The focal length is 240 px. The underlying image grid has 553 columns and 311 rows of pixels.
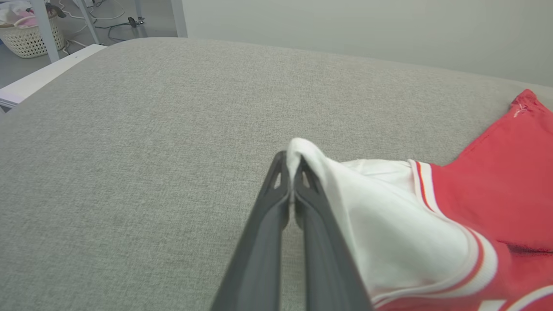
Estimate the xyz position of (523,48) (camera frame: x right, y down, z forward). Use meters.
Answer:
(0.607, -0.261, 0.523)

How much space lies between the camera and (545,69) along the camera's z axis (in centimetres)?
54.9

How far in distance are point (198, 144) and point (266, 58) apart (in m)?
0.20

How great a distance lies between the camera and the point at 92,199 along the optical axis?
178mm

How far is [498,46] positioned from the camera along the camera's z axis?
20.83 inches

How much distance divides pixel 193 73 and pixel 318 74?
0.544 ft

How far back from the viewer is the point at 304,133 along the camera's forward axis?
23.3 cm

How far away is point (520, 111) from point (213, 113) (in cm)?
38.3

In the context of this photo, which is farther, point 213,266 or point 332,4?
point 332,4

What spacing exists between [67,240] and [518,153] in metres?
0.40

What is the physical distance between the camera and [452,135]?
0.806 ft

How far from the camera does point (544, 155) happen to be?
0.23m

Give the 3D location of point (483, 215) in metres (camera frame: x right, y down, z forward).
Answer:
(0.161, 0.047, 0.178)

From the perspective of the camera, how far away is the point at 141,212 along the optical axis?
0.17 metres

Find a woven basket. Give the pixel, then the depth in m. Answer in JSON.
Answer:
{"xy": [25, 36], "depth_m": 0.942}

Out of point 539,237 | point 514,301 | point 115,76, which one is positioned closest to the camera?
point 514,301

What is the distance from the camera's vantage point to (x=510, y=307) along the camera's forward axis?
0.14 meters

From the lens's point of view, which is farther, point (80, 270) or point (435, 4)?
point (435, 4)
